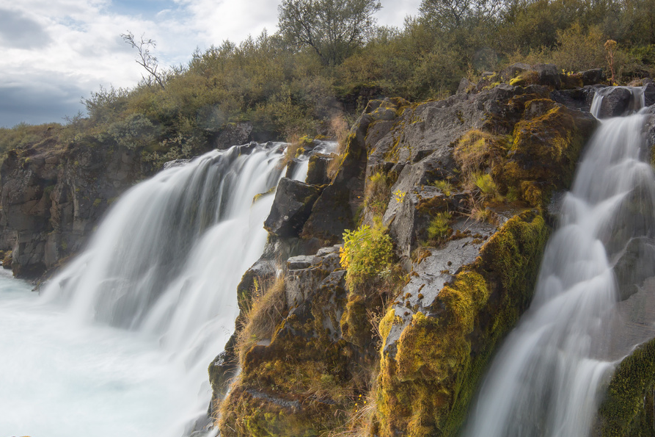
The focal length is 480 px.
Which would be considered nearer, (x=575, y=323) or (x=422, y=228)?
(x=575, y=323)

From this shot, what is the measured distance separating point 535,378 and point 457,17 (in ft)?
64.0

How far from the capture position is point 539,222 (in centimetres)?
532

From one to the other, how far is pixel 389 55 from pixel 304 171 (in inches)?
416

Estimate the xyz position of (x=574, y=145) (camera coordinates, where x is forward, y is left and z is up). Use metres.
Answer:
(6.28, -3.35, 0.99)

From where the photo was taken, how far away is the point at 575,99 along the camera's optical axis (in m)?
8.10

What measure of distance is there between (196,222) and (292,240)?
619 cm

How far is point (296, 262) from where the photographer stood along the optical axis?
23.1 ft

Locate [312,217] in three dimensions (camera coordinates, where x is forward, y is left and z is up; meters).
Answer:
(8.82, 0.22, -0.01)

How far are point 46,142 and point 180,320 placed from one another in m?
13.5

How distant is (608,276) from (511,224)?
121cm

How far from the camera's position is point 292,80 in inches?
831

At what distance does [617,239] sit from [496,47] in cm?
1409

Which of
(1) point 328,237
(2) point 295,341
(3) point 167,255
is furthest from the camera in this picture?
(3) point 167,255

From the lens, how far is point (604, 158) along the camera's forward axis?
6.19 meters

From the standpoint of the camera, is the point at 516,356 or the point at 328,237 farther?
the point at 328,237

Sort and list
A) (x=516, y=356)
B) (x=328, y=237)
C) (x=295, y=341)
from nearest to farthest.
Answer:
(x=516, y=356), (x=295, y=341), (x=328, y=237)

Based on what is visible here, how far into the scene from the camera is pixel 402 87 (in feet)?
59.7

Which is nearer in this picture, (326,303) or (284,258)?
(326,303)

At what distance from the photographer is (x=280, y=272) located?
7820mm

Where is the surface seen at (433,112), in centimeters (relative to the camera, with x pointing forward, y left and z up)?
(736, -163, 157)

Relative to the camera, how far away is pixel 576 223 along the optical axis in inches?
220

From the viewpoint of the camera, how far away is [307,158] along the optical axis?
12.6 m
